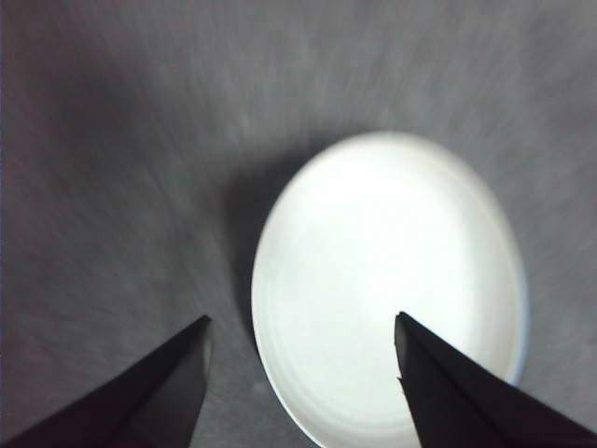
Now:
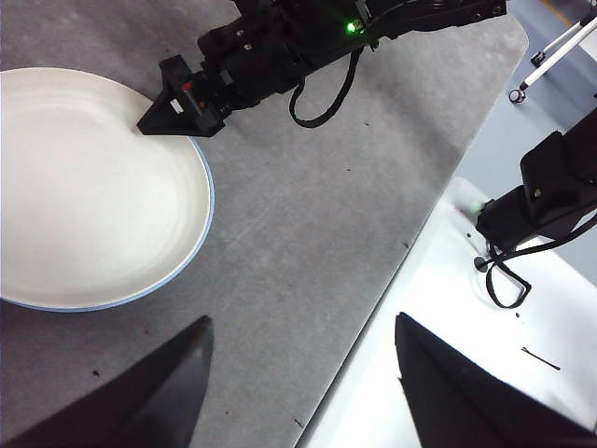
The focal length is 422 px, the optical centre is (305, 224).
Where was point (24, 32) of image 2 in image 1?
[171, 142]
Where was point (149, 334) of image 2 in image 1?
out of view
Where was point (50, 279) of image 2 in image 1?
out of view
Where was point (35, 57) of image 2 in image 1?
[176, 187]
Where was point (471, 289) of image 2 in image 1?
out of view
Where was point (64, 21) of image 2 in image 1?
[229, 129]
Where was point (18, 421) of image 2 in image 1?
out of view
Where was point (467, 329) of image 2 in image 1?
out of view
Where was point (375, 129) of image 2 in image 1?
out of view
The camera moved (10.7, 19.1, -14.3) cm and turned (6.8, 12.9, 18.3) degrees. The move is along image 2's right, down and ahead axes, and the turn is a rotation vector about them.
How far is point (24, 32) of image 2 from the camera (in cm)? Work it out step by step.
Same point in image 1: (171, 142)
Lens distortion: small
Corrected for the turn = (171, 142) rotated by (-6.8, -12.9, -18.3) degrees = (46, 253)
Shift in y = 253 − 32 = 221 px
Pixels from centre = 253 − 224 = 29 px
Depth = (focal length × move down − pixels from centre × move ahead) ÷ shift = (422 × 19.1 − 29 × (-14.3)) ÷ 221 = (8060.2 − (-414.7)) ÷ 221 = 8474.9 ÷ 221 = 38.3 cm
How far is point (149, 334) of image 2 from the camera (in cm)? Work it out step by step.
Same point in image 1: out of view, so can't triangulate
Depth ≈ 32.6 cm
